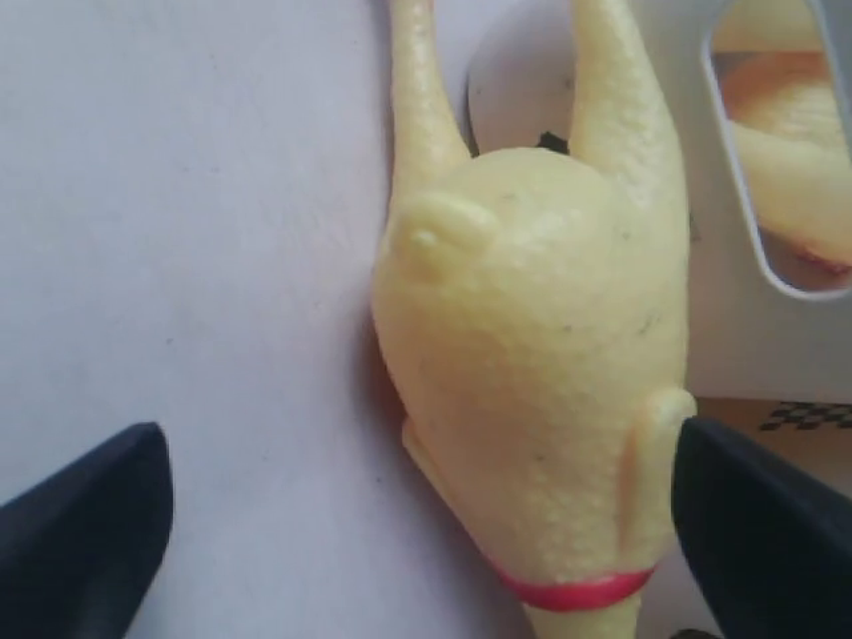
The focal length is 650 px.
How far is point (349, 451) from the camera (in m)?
0.191
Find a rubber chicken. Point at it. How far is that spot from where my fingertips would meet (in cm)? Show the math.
Where the fingertips would meet: pixel (420, 466), depth ≈ 12.0 cm
Rubber chicken: pixel (530, 272), depth ≈ 14.4 cm
Ahead = object depth - fingertip depth = 14.4 - 12.0 = 2.4 cm
Right of the fingertips ≈ 2.4 cm
Down from the fingertips ≈ -3.6 cm
Straight-line distance = √(ahead² + right² + down²) = √(2.4² + 2.4² + (-3.6)²) = 4.9 cm
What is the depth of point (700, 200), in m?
0.183
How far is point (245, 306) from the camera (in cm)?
17.6
